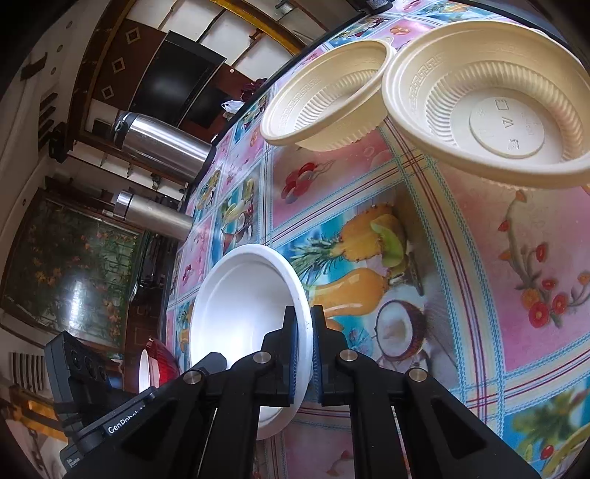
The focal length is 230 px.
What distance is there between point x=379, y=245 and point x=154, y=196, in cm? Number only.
370.3
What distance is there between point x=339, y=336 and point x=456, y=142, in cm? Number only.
13.5
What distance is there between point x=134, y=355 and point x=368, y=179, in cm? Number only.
313.9
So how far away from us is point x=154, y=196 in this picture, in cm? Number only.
289.3
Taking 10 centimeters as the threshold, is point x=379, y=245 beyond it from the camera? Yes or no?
yes
